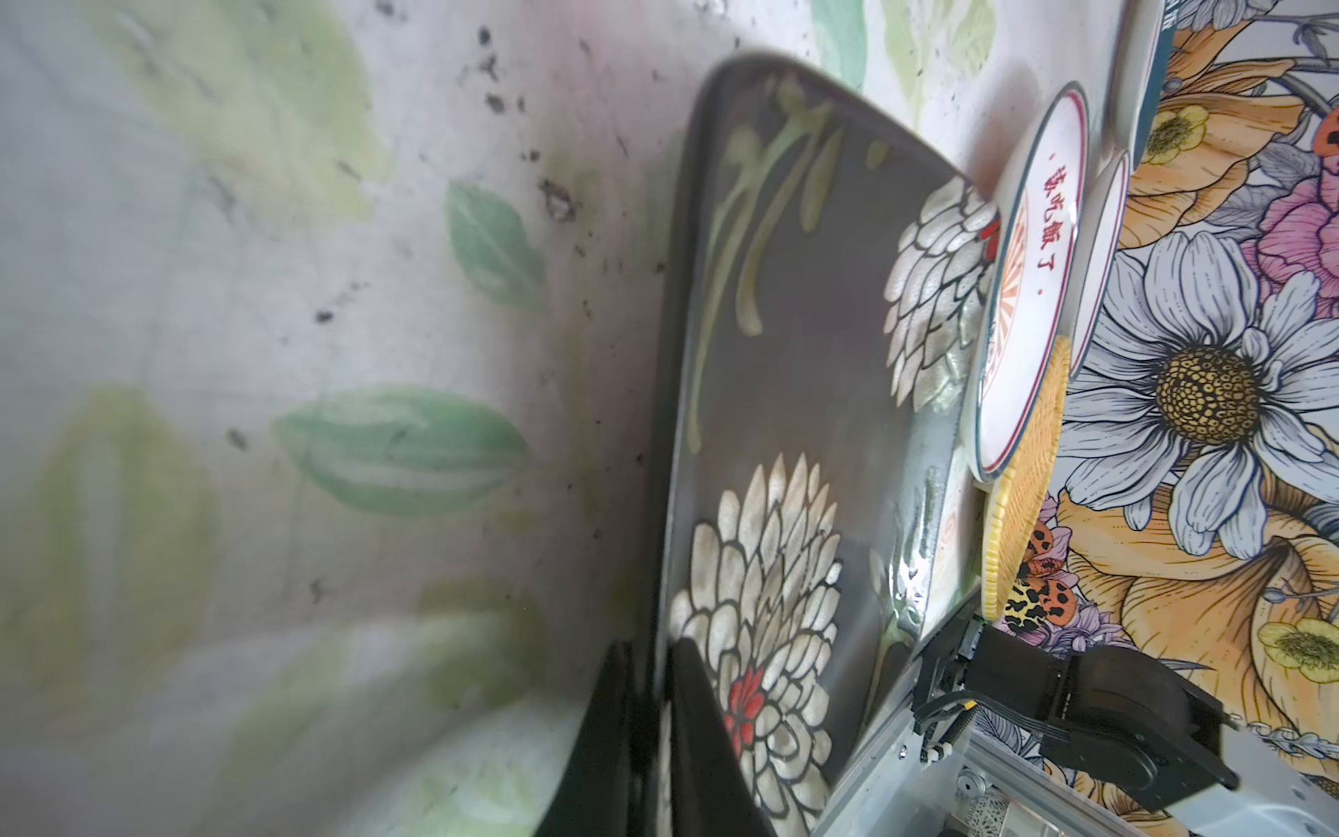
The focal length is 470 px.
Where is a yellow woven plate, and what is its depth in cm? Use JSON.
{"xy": [1006, 498], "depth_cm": 32.1}
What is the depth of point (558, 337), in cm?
8.7
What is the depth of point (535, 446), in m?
0.088
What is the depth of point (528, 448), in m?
0.087
